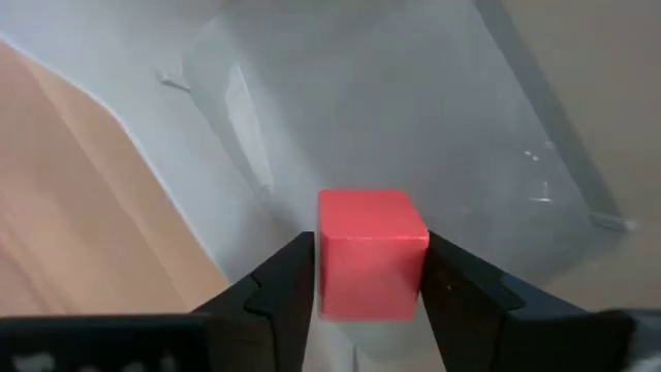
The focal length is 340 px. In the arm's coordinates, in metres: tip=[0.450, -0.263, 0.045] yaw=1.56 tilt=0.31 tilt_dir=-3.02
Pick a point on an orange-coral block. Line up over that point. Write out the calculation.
Orange-coral block: at (372, 253)
Where the gripper would land: (369, 244)
Offset right in the picture ≈ 0.000 m
Offset up in the picture ≈ 0.002 m
Picture right, in the arm's axes = (cos(yaw), sin(yaw)) = (cos(1.56), sin(1.56)) = (0.011, 1.000)
Picture up, in the arm's axes = (-sin(yaw), cos(yaw)) = (-1.000, 0.011)
Move = offset right * picture right + offset up * picture up = 0.000 * (0.011, 1.000) + 0.002 * (-1.000, 0.011) = (-0.002, 0.000) m
New position = tip + move = (0.450, -0.263) + (-0.002, 0.000) = (0.448, -0.263) m
Length of the move = sqrt((-0.002)^2 + 0.000^2) = 0.002 m
Lined up before moving (within 0.02 m)? 0.002 < 0.02, so yes
